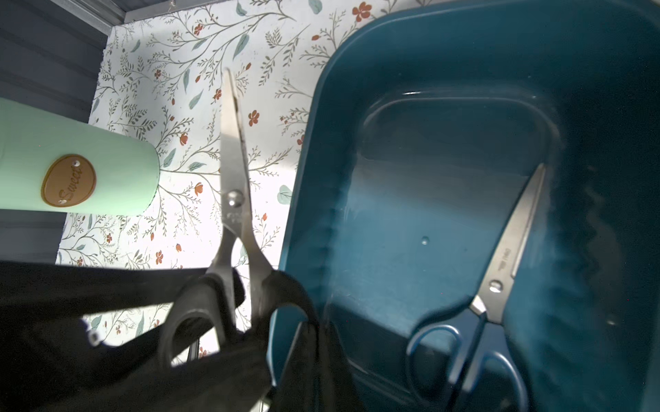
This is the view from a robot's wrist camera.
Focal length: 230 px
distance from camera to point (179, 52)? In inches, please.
12.6

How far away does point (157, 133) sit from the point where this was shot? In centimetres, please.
32.7

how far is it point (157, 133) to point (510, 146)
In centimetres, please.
40.1

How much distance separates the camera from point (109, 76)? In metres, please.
0.402

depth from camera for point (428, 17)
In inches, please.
4.9

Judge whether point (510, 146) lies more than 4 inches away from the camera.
yes

